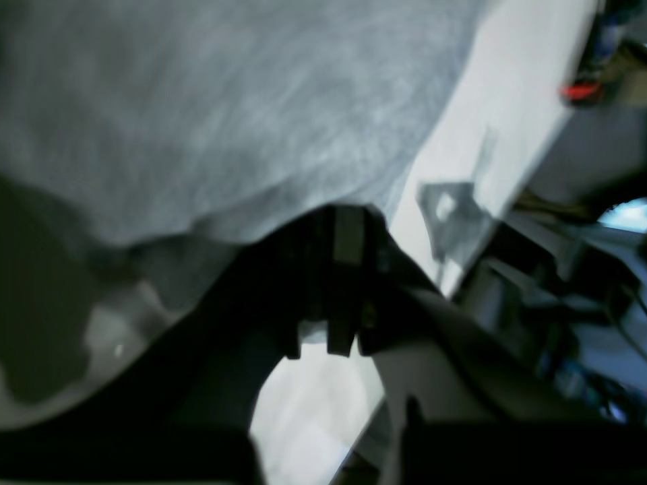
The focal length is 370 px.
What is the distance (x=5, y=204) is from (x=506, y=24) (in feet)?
1.122

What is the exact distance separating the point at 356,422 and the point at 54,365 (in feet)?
0.761

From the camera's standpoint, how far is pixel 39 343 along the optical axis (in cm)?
10.8

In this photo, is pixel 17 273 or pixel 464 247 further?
pixel 464 247

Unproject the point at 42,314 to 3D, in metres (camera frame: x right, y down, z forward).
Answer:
(-0.082, 0.021, 0.106)

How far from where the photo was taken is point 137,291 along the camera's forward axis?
0.120 meters

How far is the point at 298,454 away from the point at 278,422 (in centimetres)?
4.6

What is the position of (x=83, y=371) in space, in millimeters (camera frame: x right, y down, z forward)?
(-79, 42, 119)

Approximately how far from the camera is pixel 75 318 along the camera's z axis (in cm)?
11.1

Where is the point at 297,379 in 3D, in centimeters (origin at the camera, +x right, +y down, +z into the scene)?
(-1.5, 7.9, 21.0)

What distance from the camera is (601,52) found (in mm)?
521

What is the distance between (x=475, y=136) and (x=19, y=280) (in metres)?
0.314

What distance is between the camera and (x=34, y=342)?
0.107 meters

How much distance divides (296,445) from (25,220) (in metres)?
0.205

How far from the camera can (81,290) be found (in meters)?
0.108

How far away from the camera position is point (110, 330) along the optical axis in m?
0.118

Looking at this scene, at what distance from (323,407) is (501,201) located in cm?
31.2

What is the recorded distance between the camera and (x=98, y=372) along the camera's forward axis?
4.75 inches

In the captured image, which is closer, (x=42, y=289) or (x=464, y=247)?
(x=42, y=289)

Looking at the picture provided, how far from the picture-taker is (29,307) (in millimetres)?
103
